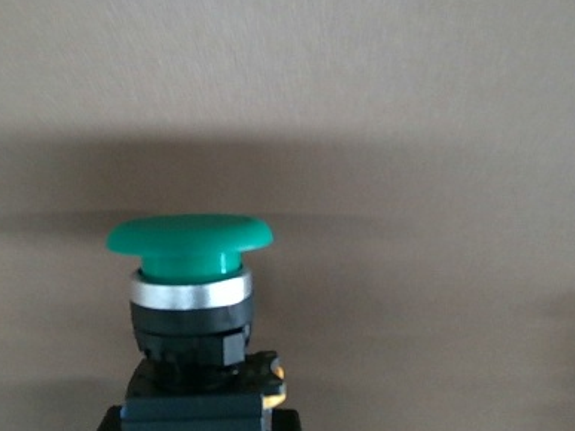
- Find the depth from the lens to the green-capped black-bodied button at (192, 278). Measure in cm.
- It's about 12.8cm away.
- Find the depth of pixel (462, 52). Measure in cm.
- I'd say 16.6cm.
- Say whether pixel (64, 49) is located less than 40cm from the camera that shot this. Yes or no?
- yes
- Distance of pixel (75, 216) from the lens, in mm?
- Estimated at 165mm.
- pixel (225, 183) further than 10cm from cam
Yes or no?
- yes
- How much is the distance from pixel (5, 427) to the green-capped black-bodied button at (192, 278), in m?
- Best guess: 0.100m.
